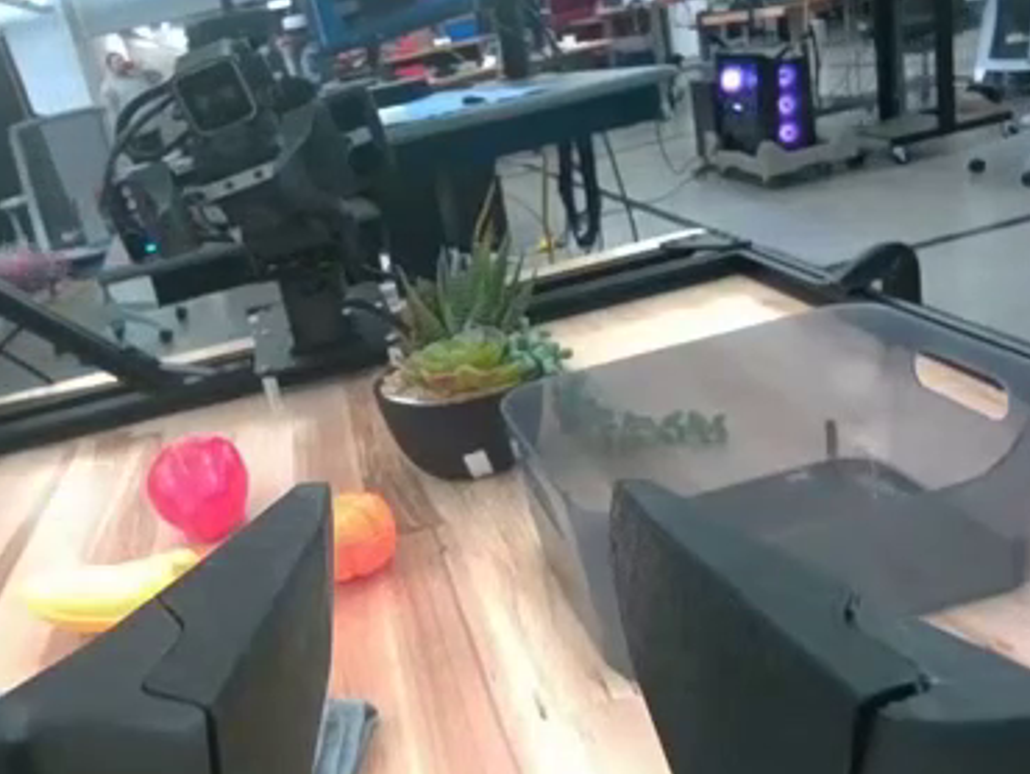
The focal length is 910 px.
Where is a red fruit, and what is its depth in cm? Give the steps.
Location: (196, 483)
Opposite edges: (146, 488), (246, 488)
Span in the image = 246 - 146 = 100 px
Physical span: about 5.9 cm
Depth = focal length * physical span / span in the image = 910 * 5.9 / 100 = 53.7 cm
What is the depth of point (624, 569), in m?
0.101
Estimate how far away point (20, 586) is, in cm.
53.4
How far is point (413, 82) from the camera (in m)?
1.519
